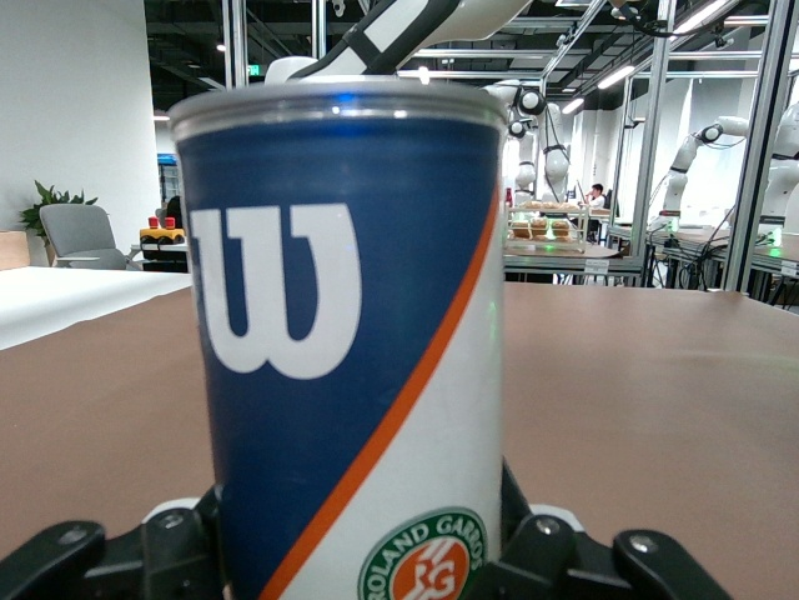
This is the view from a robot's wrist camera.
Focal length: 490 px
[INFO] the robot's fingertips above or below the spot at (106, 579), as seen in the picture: above
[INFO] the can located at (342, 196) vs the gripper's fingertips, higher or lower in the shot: higher
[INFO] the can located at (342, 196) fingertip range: 11.6 cm
